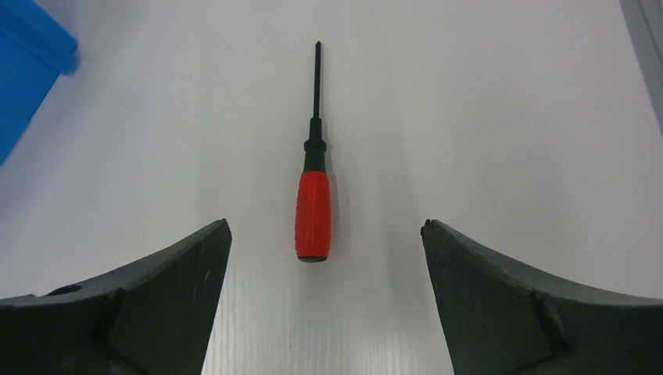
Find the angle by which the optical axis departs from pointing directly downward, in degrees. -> 15
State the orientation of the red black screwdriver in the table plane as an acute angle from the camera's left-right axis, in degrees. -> 90
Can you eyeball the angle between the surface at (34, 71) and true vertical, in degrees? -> 5
